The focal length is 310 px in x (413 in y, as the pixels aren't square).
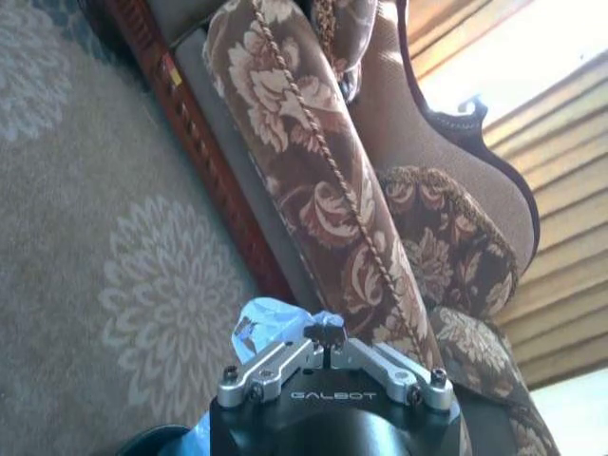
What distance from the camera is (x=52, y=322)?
0.50 meters

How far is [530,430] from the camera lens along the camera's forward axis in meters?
1.14

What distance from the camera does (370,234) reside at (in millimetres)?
751

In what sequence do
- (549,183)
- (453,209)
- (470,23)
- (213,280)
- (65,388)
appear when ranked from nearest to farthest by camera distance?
(65,388) → (213,280) → (453,209) → (470,23) → (549,183)

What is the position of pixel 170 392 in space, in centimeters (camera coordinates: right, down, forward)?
(-28.9, 25.6, 64.6)

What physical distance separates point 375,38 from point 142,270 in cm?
120.5

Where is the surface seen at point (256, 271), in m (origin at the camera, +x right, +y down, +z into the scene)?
(-0.145, 0.086, 0.874)

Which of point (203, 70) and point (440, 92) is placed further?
point (440, 92)

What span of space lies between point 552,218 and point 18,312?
9.683ft

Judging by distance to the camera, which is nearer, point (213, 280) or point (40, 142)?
point (40, 142)

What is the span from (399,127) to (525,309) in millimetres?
2079

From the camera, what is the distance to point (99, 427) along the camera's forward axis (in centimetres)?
51.5

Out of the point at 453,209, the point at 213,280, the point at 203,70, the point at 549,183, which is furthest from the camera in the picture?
the point at 549,183

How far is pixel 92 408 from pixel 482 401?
1268 millimetres

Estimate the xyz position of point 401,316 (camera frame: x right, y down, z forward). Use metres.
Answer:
(0.245, 0.170, 0.812)

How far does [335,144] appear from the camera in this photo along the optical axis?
701 millimetres

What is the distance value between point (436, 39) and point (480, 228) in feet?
3.29

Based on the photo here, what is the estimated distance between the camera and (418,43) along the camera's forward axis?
6.334 ft

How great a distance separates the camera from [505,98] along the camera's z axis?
2.01 meters

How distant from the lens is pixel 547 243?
240.7cm

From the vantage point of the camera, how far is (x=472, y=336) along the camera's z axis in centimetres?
129.5

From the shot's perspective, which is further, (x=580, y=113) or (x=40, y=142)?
(x=580, y=113)

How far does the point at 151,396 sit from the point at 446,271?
1.26 m
